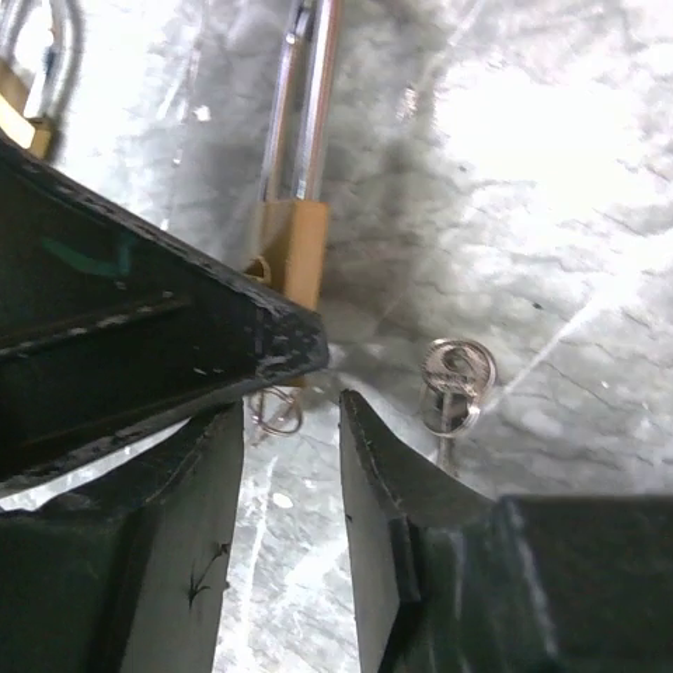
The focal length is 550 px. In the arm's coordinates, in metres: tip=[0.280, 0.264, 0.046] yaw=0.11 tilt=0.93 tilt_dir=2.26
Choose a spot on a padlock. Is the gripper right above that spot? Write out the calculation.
Padlock: pixel (17, 105)
Spot straight below the gripper: (290, 402)
Offset right in the picture ≈ -0.166 m
Offset up in the picture ≈ 0.106 m
Picture right, in the arm's axes = (cos(yaw), sin(yaw)) = (cos(0.11), sin(0.11)) = (0.994, 0.110)
Picture up, in the arm's axes = (-sin(yaw), cos(yaw)) = (-0.110, 0.994)
Move = offset right × picture right + offset up × picture up = -0.166 × (0.994, 0.110) + 0.106 × (-0.110, 0.994) = (-0.177, 0.087) m
Target = tip + move = (0.280, 0.264) + (-0.177, 0.087) = (0.103, 0.351) m
Length of the move = √((-0.177)² + 0.087²) = 0.197 m
Lined up (within 0.02 m)? 0.197 ≥ 0.02, so no
